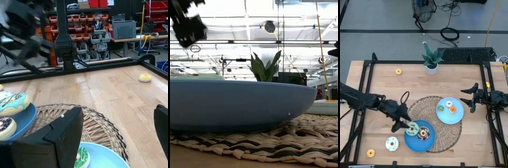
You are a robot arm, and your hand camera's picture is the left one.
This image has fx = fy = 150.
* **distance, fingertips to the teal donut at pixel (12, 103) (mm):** 333
